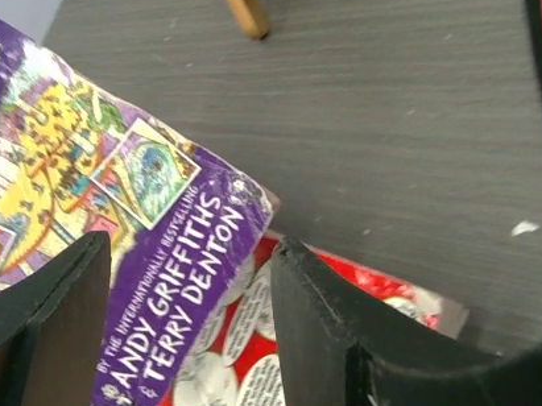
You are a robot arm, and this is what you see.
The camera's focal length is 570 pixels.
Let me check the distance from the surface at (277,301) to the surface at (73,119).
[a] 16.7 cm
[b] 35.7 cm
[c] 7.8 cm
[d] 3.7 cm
a

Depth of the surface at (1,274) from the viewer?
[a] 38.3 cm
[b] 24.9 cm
b

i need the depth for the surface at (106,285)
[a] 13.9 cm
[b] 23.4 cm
a

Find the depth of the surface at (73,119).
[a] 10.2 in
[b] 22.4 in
a

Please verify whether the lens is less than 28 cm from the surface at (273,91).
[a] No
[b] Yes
a

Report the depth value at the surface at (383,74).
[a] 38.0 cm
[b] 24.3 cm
a

